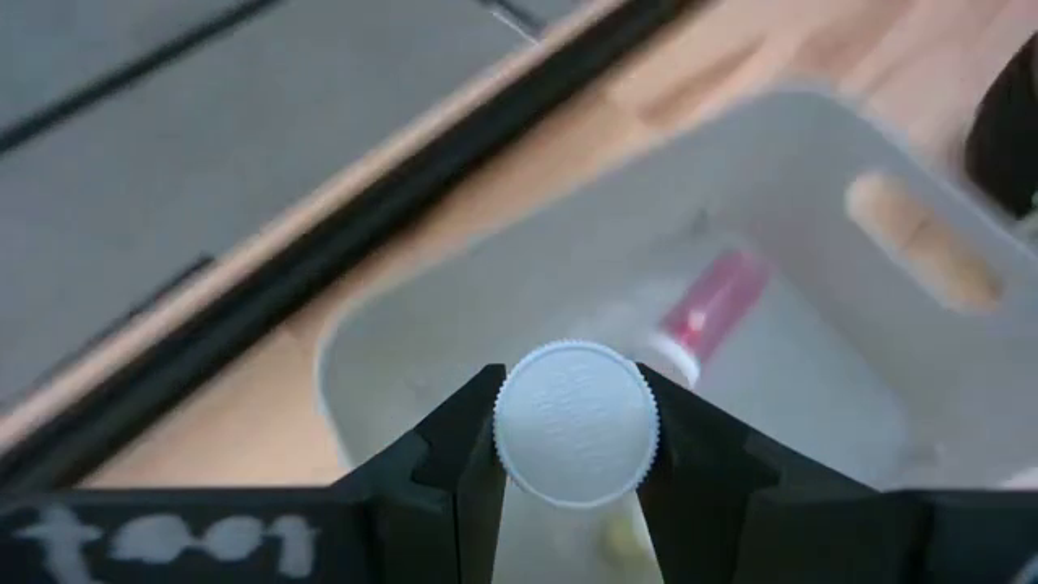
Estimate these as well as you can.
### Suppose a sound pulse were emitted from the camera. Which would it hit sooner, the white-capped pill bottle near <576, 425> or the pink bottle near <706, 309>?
the white-capped pill bottle

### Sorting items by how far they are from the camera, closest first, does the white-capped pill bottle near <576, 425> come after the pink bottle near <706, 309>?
no

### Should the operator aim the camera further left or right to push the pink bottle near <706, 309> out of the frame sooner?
left

